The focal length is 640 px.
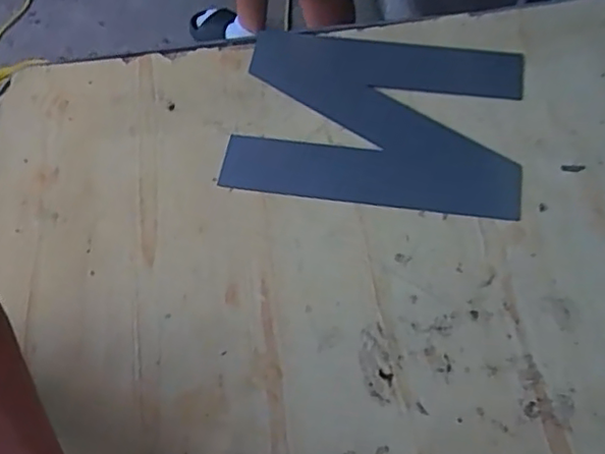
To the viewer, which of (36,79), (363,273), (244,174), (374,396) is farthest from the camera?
(36,79)

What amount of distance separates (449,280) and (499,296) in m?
0.038

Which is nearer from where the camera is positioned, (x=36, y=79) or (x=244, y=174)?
(x=244, y=174)

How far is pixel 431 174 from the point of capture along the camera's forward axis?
535mm

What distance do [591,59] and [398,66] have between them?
17.5cm

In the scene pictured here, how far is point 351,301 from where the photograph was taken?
487 millimetres

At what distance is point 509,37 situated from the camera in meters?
0.601

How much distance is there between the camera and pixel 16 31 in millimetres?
1758

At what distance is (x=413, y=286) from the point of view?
0.490 meters

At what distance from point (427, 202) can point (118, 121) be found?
0.933 ft

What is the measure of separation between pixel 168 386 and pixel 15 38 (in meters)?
1.586

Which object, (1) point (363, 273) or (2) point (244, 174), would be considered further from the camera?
(2) point (244, 174)

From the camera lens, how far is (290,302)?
49.3 centimetres

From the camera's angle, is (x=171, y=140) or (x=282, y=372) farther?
(x=171, y=140)

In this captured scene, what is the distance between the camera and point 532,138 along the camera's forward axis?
0.547 meters

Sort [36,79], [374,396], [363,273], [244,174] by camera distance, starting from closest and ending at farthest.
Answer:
[374,396]
[363,273]
[244,174]
[36,79]

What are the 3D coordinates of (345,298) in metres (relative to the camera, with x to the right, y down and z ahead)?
(0.033, 0.055, 0.489)

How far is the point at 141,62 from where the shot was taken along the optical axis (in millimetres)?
616

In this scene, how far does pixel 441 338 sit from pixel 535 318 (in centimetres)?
7.1

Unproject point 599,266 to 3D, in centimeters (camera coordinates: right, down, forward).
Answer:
(22.5, 3.0, 48.3)

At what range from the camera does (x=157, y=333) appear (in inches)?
18.95

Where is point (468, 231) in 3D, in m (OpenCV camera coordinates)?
(0.132, 0.004, 0.511)

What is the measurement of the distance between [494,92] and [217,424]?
1.227ft
